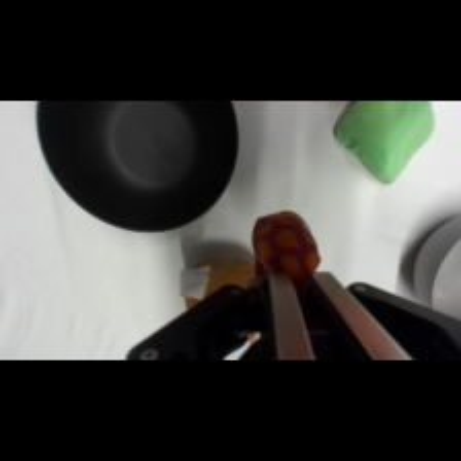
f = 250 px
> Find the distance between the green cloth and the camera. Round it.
The z-distance from the camera to the green cloth is 10 inches.
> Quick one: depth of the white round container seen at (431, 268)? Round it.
The white round container seen at (431, 268) sits 12 inches from the camera.
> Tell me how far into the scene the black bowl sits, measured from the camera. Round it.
In camera coordinates, the black bowl has a depth of 11 inches.
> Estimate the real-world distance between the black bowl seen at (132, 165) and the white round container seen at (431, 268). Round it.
The segment joining the black bowl seen at (132, 165) and the white round container seen at (431, 268) has a length of 15 inches.
